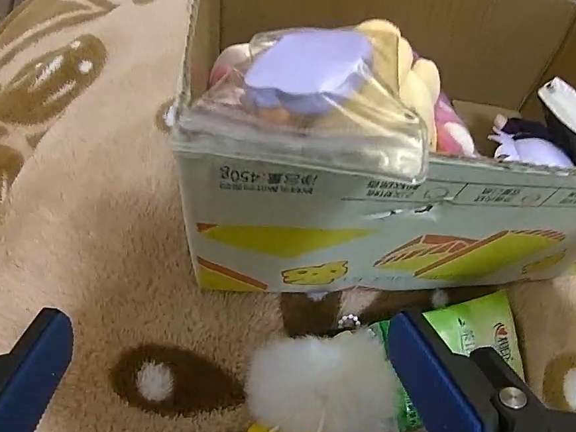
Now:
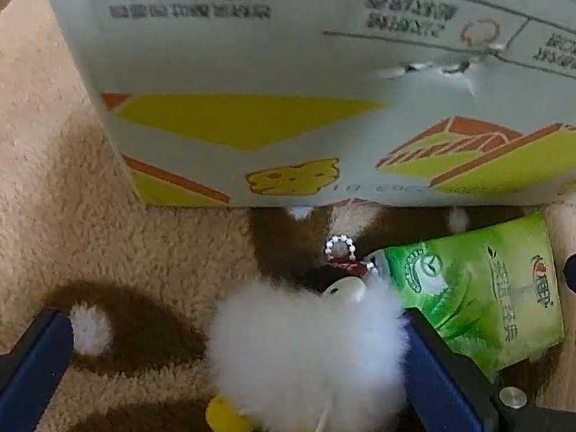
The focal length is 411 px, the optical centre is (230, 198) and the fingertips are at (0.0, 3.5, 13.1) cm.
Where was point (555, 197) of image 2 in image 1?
[521, 275]
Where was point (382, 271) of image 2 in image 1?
[377, 335]
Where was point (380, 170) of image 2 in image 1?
[376, 267]
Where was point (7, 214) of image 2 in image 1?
[90, 290]
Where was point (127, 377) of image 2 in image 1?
[184, 417]
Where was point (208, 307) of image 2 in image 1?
[248, 363]
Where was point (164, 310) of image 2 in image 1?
[215, 367]
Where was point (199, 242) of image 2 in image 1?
[243, 318]
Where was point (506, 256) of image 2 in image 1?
[473, 324]
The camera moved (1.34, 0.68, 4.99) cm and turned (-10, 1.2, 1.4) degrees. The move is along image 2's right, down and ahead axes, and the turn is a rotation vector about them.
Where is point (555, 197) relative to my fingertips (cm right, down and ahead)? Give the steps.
In image 1: (521, 275)
Lens distortion: too large to triangulate
Depth: about 13.6 cm
Right of the camera: about 14.1 cm
Down from the camera: about -0.1 cm
Offset = (right, down, depth) - fingertips = (14.1, -0.1, 13.6) - (0.0, 3.5, 13.1) = (14.1, -3.6, 0.5) cm
Between the fingers? no
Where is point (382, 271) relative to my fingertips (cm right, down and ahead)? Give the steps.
In image 1: (377, 335)
Lens distortion: too large to triangulate
Depth: about 12.2 cm
Right of the camera: about 4.8 cm
Down from the camera: about 2.3 cm
Offset = (right, down, depth) - fingertips = (4.8, 2.3, 12.2) - (0.0, 3.5, 13.1) = (4.8, -1.2, -0.9) cm
Between the fingers? maybe
